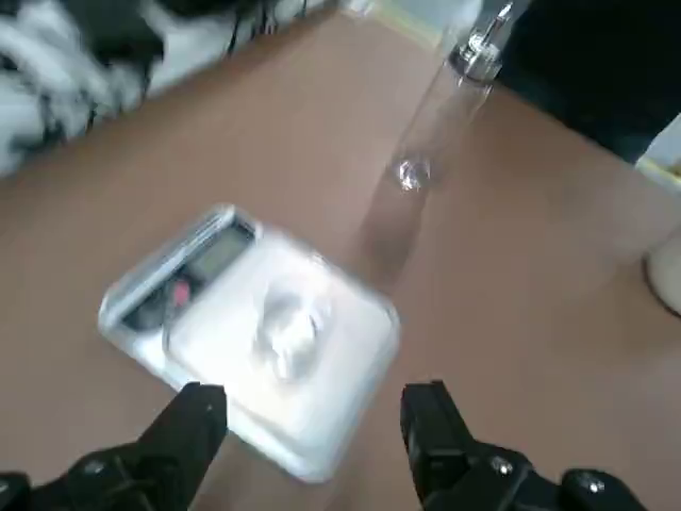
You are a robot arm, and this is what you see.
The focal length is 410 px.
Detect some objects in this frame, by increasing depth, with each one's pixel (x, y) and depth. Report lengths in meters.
- silver digital scale: [298, 348]; 0.311 m
- clear glass bottle: [465, 80]; 0.400 m

